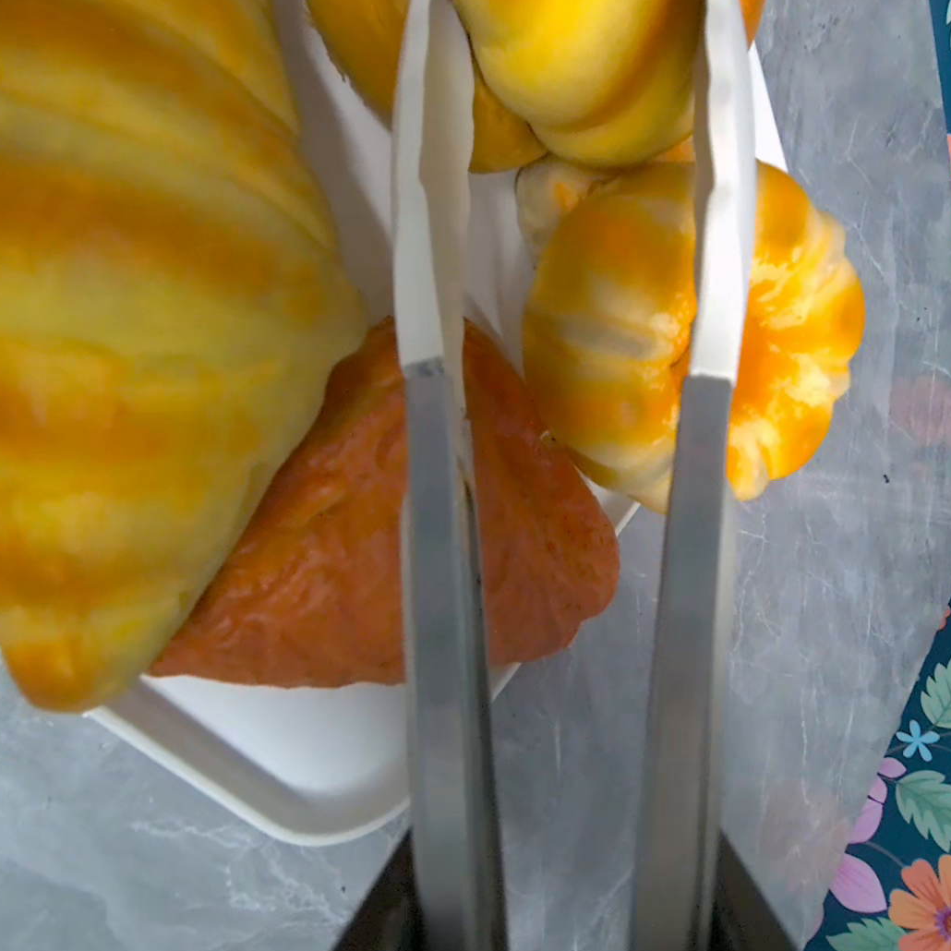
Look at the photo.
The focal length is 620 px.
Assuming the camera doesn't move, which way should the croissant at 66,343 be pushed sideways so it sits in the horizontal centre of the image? Right
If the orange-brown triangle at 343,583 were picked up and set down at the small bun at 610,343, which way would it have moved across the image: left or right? Right
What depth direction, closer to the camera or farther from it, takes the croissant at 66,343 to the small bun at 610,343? Farther
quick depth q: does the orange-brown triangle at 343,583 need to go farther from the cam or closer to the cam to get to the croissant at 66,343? Closer
